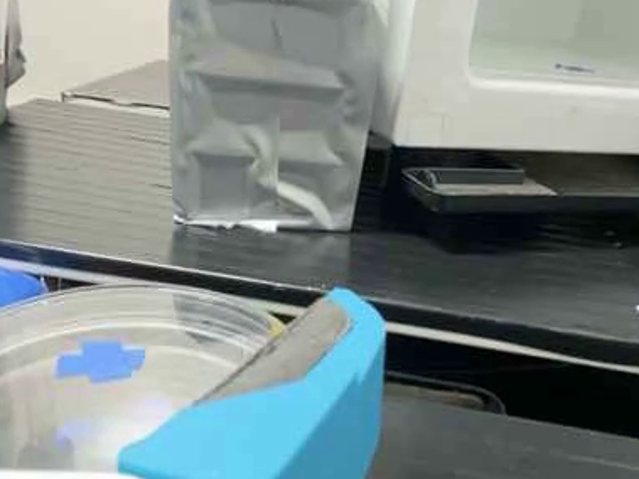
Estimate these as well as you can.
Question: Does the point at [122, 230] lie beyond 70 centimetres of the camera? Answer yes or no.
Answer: No

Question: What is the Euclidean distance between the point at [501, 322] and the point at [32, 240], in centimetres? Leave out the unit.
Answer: 20.2

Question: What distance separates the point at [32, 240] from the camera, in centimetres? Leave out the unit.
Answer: 32.4

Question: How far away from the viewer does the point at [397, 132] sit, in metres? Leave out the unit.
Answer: 0.359

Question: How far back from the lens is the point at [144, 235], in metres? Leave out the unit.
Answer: 0.338

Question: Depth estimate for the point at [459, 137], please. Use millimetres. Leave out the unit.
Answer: 371

